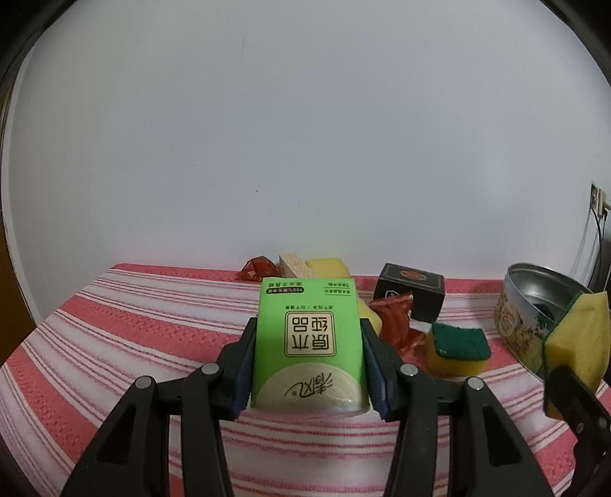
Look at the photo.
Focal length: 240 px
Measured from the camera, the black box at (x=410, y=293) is 26 cm away.
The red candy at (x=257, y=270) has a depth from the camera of 36 cm.
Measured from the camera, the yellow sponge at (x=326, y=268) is 34 cm away.
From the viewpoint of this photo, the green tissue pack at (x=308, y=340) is 10 cm away.
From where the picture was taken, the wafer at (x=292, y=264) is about 33 cm away.
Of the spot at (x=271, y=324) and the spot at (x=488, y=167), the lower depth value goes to the spot at (x=271, y=324).
